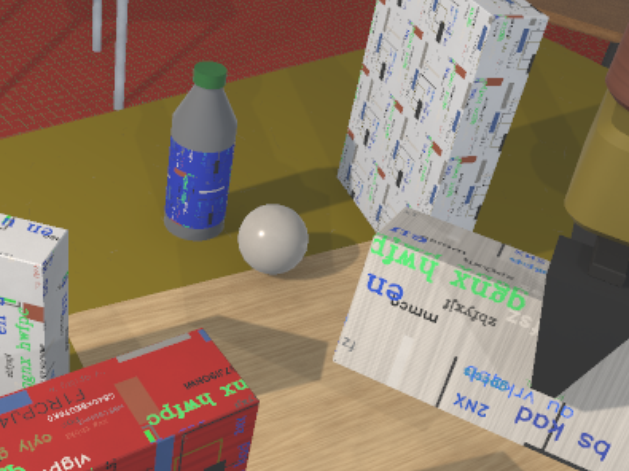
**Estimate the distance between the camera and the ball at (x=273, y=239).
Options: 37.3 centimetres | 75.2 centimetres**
75.2 centimetres

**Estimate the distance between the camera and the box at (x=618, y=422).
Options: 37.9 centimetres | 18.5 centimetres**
37.9 centimetres

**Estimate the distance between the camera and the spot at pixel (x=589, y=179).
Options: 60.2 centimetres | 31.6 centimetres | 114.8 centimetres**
31.6 centimetres

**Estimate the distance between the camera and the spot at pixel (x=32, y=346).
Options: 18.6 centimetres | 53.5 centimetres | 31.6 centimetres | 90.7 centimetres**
53.5 centimetres

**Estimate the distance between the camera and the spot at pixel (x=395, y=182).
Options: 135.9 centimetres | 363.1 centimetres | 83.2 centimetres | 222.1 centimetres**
83.2 centimetres

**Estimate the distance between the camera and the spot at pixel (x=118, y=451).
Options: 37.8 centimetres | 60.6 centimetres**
37.8 centimetres

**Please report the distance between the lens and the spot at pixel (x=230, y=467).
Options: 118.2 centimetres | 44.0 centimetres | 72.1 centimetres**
44.0 centimetres

